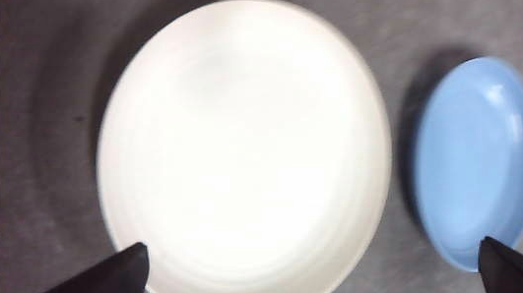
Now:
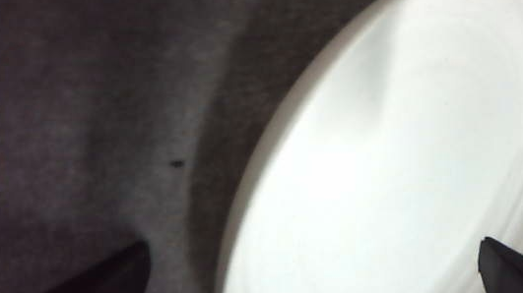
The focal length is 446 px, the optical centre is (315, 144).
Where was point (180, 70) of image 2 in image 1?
[77, 68]
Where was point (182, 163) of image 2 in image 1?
[82, 119]
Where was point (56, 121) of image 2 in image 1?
[14, 90]
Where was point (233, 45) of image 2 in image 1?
[106, 56]
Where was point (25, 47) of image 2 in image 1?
[0, 55]
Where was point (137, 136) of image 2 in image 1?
[56, 100]
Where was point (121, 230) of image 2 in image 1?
[50, 153]
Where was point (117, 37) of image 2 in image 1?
[43, 52]
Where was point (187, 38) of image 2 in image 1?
[79, 52]
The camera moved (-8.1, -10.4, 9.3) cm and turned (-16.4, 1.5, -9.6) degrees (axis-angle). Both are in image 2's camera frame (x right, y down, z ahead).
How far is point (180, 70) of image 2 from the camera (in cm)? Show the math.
Same point in image 1: (77, 68)
Lens distortion: small
With the camera's turn undone = (77, 68) rotated by (16.4, -1.5, 9.6) degrees = (63, -123)
Shift in y = -123 - 70 = -193 px
Pixels from centre = -123 - 144 = -267 px
Depth = (focal length * move down - pixels from centre * move ahead) / shift = (446 * (-10.4) - (-267) * 9.3) / (-193) = (-4638.4 - (-2483.1)) / (-193) = -2155.3 / (-193) = 11.2 cm
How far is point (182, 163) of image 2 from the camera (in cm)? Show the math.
Same point in image 1: (82, 119)
Lens distortion: small
With the camera's turn undone = (82, 119) rotated by (16.4, -1.5, 9.6) degrees = (68, -60)
Shift in y = -60 - 163 = -223 px
Pixels from centre = -60 - 144 = -204 px
Depth = (focal length * move down - pixels from centre * move ahead) / shift = (446 * (-10.4) - (-204) * 9.3) / (-223) = (-4638.4 - (-1897.2)) / (-223) = -2741.2 / (-223) = 12.3 cm
